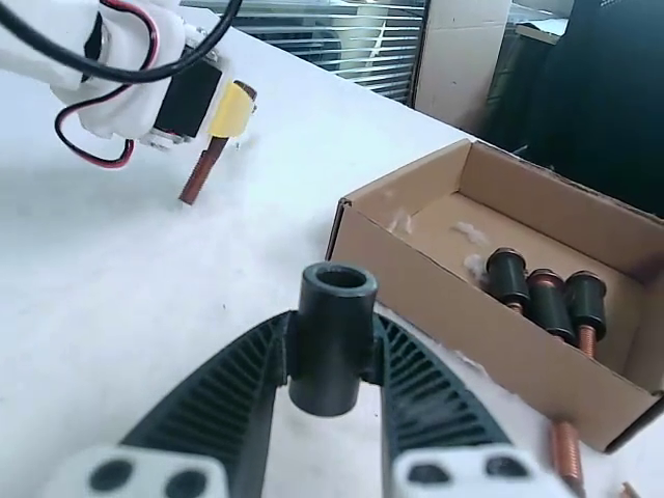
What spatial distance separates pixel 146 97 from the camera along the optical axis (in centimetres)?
19.9

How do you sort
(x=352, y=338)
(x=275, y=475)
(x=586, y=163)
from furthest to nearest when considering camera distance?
(x=586, y=163), (x=275, y=475), (x=352, y=338)

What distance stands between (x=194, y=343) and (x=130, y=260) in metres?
0.06

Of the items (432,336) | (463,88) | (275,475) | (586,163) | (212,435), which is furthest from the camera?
(463,88)

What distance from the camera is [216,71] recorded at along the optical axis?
226 mm

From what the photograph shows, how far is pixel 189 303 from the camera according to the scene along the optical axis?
0.22 metres

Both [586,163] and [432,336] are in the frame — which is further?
[586,163]

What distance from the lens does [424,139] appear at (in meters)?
0.45

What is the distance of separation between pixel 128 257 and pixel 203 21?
543 mm

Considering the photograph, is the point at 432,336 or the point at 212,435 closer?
the point at 212,435

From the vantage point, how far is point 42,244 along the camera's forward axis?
23.0 centimetres

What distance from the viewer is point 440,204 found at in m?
0.34

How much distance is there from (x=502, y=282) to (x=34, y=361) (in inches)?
8.51

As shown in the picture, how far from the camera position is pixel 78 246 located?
234mm

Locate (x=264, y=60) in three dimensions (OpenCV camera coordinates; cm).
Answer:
(-9.2, -22.6, 56.2)

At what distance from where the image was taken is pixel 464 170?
35.1cm

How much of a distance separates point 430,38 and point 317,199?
96.7 cm

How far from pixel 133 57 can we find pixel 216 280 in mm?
106

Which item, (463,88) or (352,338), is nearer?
(352,338)

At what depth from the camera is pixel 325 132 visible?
1.377 feet

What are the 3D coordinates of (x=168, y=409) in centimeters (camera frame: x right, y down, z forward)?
(-3.3, 3.1, 9.0)

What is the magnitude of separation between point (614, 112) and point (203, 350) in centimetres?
58.5

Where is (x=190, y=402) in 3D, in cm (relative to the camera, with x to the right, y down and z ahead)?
(-3.0, 3.0, 9.2)
